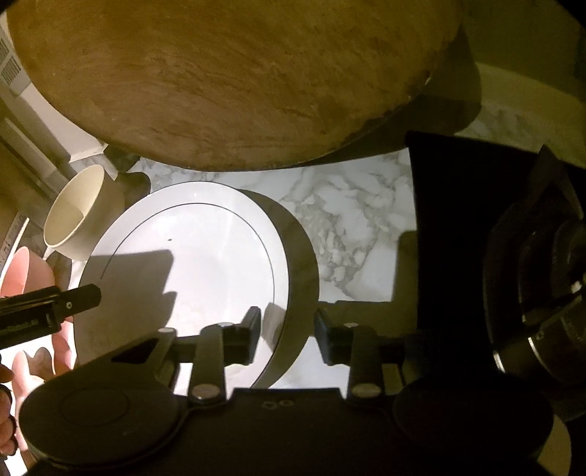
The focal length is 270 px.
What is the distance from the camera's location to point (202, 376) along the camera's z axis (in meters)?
0.064

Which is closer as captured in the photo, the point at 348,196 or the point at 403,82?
the point at 403,82

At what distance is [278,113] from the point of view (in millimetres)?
193

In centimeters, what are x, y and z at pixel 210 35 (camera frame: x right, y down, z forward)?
(-5.0, -13.9, 13.3)

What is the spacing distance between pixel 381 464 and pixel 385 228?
0.192 m

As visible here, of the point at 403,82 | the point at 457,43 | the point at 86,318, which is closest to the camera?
the point at 403,82

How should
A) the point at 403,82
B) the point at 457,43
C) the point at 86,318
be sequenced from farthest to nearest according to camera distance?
the point at 457,43
the point at 86,318
the point at 403,82

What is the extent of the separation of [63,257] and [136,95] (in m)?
0.251

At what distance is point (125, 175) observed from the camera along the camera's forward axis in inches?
12.65

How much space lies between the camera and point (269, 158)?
0.804 ft

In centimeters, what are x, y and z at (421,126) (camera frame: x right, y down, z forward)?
(14.8, -13.4, 25.1)

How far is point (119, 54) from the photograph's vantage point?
0.141 metres

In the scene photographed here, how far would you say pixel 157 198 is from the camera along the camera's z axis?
232 mm

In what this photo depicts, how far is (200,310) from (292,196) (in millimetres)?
126

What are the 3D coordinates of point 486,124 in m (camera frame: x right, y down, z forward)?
(0.245, -0.151, 0.241)

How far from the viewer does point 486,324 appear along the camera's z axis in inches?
5.74

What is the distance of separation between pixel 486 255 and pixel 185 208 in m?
0.254

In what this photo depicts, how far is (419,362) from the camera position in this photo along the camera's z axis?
6.7cm

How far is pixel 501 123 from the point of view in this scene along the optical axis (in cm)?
23.8

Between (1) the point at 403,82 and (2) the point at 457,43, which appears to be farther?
(2) the point at 457,43

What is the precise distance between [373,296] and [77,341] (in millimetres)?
236

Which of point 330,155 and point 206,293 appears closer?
point 206,293

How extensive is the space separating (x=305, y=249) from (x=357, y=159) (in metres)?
0.108
